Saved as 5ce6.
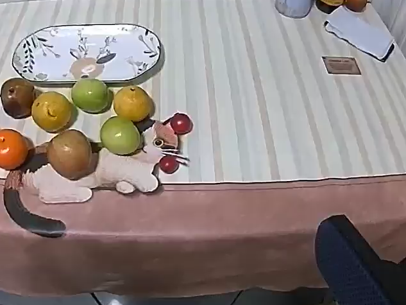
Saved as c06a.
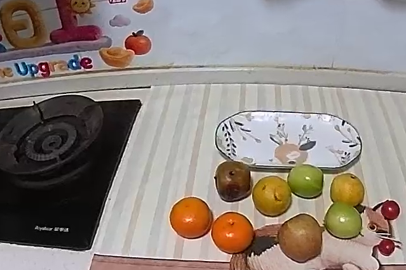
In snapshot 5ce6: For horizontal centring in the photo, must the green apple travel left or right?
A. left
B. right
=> B
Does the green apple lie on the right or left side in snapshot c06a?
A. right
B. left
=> A
